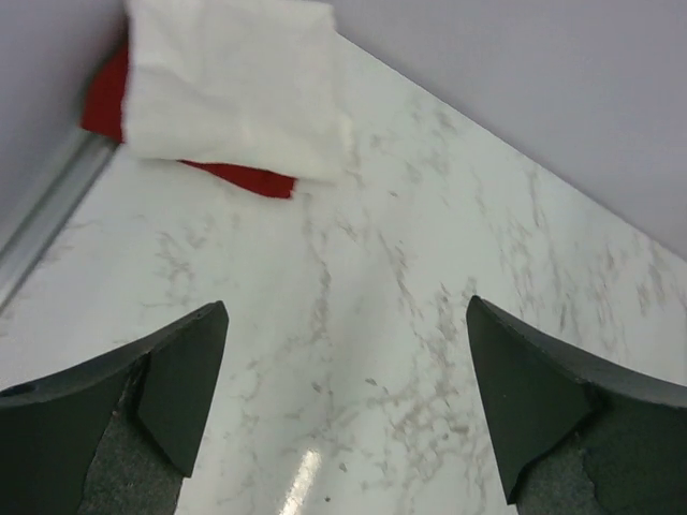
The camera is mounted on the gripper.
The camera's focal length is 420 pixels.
the metal rail located at column 47, row 209 distance from the folded cream-white t-shirt located at column 227, row 87: 0.211 meters
camera depth of the point at column 103, row 415: 0.075 meters
the point at column 305, row 460 distance from the folded red t-shirt located at column 244, row 178: 0.298 meters
the folded cream-white t-shirt located at column 227, row 87 depth from viewpoint: 0.416 meters
camera range to the metal rail located at column 47, row 209: 0.403 meters
farther one between the point at column 371, row 273 and the point at column 128, row 353: the point at column 371, row 273
distance from camera to the point at column 305, row 460: 0.424 meters
